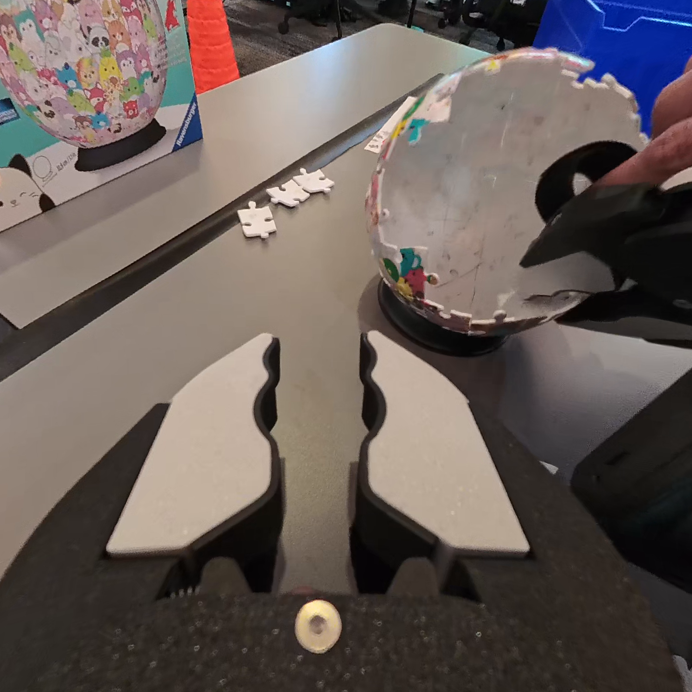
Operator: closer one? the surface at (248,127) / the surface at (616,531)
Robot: Going with the surface at (616,531).
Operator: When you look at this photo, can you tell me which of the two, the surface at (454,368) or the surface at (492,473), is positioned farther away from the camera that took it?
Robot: The surface at (454,368), it's more distant.
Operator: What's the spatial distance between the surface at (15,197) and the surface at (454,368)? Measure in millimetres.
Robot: That's roughly 306 mm.
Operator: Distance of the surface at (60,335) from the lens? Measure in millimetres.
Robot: About 203 mm from the camera.
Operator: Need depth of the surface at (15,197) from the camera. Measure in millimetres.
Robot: 242 mm.
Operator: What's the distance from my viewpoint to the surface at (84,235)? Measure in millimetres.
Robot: Roughly 254 mm from the viewpoint.
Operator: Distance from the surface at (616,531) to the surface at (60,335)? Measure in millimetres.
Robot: That's roughly 256 mm.
